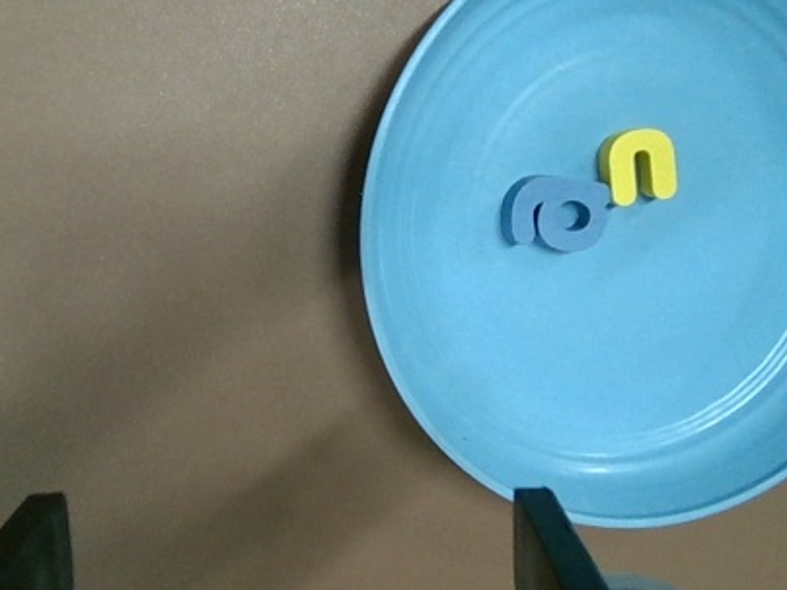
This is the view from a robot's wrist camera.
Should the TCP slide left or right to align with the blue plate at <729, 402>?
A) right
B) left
A
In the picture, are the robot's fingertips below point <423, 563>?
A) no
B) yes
A
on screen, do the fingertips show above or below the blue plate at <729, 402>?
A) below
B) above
A
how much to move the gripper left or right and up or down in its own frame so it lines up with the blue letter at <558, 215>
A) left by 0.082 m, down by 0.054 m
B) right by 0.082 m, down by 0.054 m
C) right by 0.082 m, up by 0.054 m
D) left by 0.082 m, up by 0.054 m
C
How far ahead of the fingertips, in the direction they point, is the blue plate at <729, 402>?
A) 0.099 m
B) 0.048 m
A
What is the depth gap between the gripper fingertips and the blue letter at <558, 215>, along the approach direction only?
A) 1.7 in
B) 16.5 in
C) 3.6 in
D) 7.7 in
C
